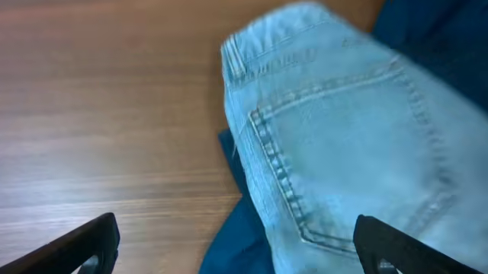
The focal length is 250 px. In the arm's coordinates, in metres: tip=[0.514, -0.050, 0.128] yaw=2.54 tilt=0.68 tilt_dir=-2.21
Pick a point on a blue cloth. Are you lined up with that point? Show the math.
Blue cloth: pixel (238, 255)
Where the gripper would land if it went straight down: (237, 211)
Gap right in the image ≈ 0.001 m
Gap up in the image ≈ -0.035 m
Image right, in the arm's axes = (cos(yaw), sin(yaw)) = (cos(2.54), sin(2.54)) = (-0.824, 0.566)
Image up, in the arm's axes = (-sin(yaw), cos(yaw)) = (-0.566, -0.824)
Move = gap right × image right + gap up × image up = 0.001 × (-0.824, 0.566) + (-0.035) × (-0.566, -0.824) = (0.019, 0.029) m
Goal = tip + move = (0.514, -0.050) + (0.019, 0.029) = (0.533, -0.021) m
Distance to move = √(0.019² + 0.029²) = 0.035 m
Lined up (within 0.02 m)? 0.035 ≥ 0.02, so no
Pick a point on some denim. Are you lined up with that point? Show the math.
Denim: pixel (361, 136)
Where the gripper would land if it went straight down: (237, 211)
Gap right in the image ≈ 0.084 m
Gap up in the image ≈ 0.053 m
Image right, in the arm's axes = (cos(yaw), sin(yaw)) = (cos(2.54), sin(2.54)) = (-0.824, 0.566)
Image up, in the arm's axes = (-sin(yaw), cos(yaw)) = (-0.566, -0.824)
Move = gap right × image right + gap up × image up = 0.084 × (-0.824, 0.566) + 0.053 × (-0.566, -0.824) = (-0.099, 0.004) m
Goal = tip + move = (0.514, -0.050) + (-0.099, 0.004) = (0.415, -0.046) m
Distance to move = √((-0.099)² + 0.004²) = 0.099 m
Lined up (within 0.02 m)? 0.099 ≥ 0.02, so no
